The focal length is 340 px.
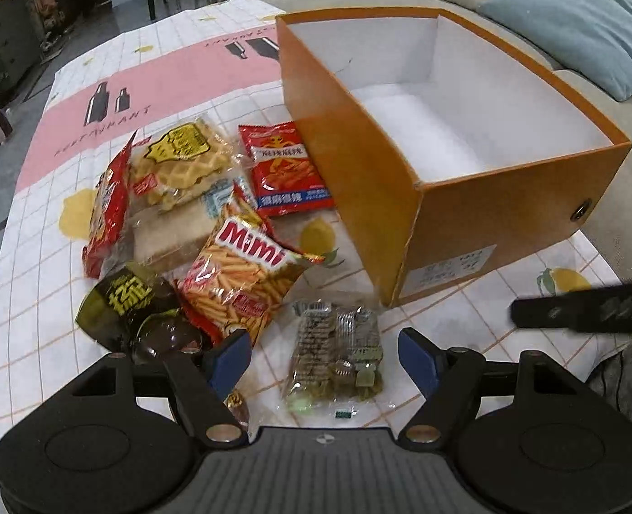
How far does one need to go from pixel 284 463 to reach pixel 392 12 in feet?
1.346

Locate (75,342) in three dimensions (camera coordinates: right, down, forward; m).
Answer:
(-0.193, 0.068, 0.216)

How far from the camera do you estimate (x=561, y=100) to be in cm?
21.4

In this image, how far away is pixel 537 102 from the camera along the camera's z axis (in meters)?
0.243

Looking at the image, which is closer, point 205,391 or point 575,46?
point 205,391

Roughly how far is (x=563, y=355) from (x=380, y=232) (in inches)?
6.82

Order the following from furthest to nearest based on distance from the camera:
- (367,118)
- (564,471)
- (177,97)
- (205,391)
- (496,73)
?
1. (177,97)
2. (496,73)
3. (367,118)
4. (205,391)
5. (564,471)

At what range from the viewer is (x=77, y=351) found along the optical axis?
8.36 inches

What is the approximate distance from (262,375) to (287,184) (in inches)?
6.17

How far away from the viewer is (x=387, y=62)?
0.345 metres

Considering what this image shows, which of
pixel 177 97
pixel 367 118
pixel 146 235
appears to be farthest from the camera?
pixel 177 97

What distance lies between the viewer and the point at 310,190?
282 mm

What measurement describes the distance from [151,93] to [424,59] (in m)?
0.397

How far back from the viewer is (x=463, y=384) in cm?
7.7

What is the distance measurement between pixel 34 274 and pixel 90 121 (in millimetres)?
287

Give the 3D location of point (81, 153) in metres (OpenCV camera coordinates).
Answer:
(-0.316, -0.137, 0.361)

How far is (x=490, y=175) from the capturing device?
0.138 metres

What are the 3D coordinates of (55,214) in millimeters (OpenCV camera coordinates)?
(-295, -47, 298)

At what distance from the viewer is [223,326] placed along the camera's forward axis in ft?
0.619

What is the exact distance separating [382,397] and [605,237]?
0.917 ft

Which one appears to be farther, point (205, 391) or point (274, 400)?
point (274, 400)

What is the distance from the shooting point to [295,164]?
299 millimetres

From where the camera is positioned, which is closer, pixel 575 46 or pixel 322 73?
pixel 322 73
